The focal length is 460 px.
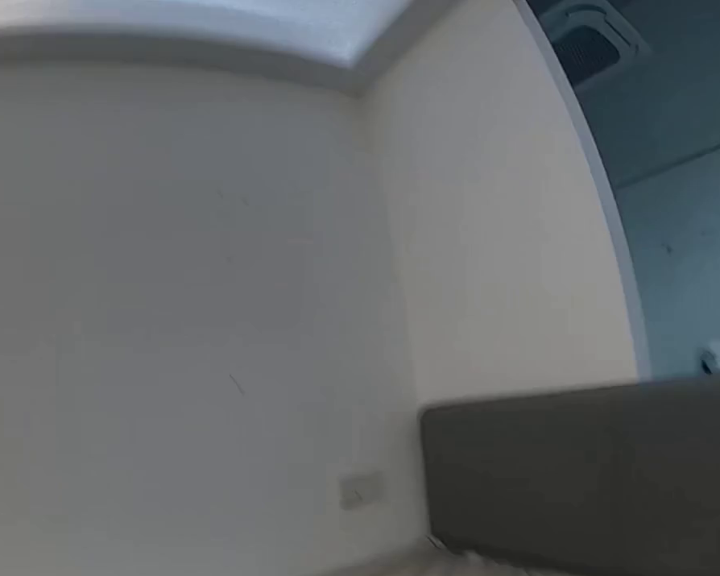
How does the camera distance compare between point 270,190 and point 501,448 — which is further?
point 270,190

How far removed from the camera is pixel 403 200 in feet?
5.783

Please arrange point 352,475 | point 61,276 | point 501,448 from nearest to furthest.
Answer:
point 61,276 < point 501,448 < point 352,475

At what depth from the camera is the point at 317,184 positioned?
5.564ft

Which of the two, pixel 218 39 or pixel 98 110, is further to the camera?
pixel 218 39

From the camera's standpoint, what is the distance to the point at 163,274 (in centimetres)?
127.1

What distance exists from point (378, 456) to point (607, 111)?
509.3cm

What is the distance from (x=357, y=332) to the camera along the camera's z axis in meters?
1.589

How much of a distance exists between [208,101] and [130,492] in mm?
1344

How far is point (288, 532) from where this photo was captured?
1.225 metres

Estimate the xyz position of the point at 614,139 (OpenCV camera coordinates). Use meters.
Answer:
(2.903, -1.846, 4.748)

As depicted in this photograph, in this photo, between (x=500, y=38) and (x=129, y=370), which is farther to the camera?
(x=500, y=38)

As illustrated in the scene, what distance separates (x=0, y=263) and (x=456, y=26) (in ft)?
5.486

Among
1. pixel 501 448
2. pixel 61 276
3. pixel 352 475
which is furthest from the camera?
pixel 352 475

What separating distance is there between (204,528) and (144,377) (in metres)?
0.463

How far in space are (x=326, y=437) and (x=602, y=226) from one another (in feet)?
3.372

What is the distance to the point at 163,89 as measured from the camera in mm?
1475

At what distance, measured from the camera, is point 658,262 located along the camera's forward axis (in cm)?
454.4

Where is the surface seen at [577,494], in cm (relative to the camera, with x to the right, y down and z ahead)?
(58.2, 48.9, 102.7)

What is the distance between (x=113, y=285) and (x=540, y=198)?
1.239 meters

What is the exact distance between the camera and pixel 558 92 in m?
1.232

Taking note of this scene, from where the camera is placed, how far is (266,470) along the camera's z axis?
4.107 feet

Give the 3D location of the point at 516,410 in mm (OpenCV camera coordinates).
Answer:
(450, 323, 1224)
